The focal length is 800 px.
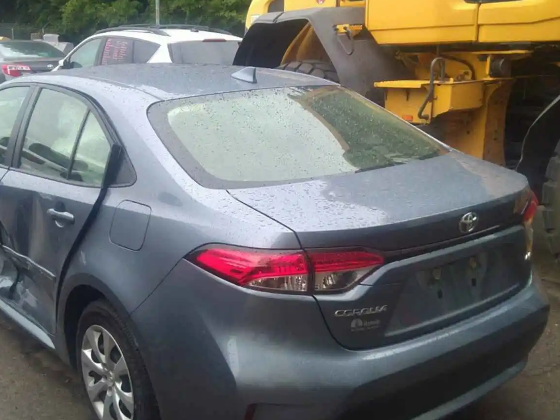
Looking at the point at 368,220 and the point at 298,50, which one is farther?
the point at 298,50

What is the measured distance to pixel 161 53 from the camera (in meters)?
9.49

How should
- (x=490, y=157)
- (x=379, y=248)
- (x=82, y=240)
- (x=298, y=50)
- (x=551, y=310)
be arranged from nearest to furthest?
1. (x=379, y=248)
2. (x=82, y=240)
3. (x=551, y=310)
4. (x=490, y=157)
5. (x=298, y=50)

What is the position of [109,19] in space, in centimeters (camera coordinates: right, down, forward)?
(-557, -623, 2582)

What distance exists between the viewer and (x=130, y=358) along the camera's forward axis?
3145mm

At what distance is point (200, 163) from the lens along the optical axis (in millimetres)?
3222

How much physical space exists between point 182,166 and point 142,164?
0.20 metres

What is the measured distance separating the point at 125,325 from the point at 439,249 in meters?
1.24

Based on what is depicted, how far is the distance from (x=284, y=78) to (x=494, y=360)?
1821 mm

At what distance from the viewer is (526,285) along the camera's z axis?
3.49 m

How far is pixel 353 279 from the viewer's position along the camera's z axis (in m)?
2.79

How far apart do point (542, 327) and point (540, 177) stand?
2215 millimetres

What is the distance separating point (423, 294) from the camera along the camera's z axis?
2.96 meters

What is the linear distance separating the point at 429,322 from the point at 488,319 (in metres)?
0.34

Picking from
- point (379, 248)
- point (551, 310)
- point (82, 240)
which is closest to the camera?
point (379, 248)

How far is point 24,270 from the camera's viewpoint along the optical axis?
4.05 meters

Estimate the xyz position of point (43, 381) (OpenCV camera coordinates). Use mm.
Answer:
(-1256, 914, 4124)

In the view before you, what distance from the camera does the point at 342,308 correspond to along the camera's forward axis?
2.76 metres

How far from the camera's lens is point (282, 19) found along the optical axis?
7133 mm

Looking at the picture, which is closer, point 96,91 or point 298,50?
point 96,91

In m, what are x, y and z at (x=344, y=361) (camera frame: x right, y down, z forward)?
(0.22, 0.52, 2.77)

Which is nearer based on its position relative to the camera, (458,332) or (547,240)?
(458,332)

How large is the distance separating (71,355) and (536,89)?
175 inches
